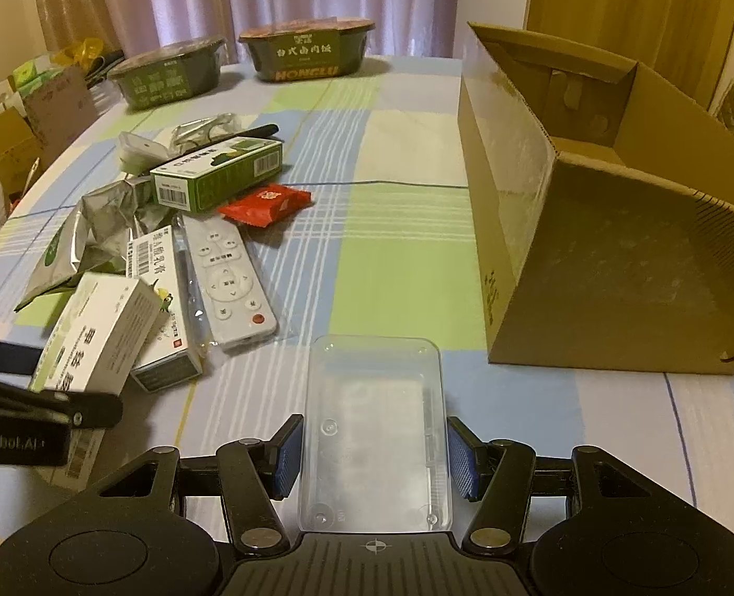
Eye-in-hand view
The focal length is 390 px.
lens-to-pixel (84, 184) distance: 38 cm
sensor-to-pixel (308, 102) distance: 47 cm
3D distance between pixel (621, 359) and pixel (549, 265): 10 cm
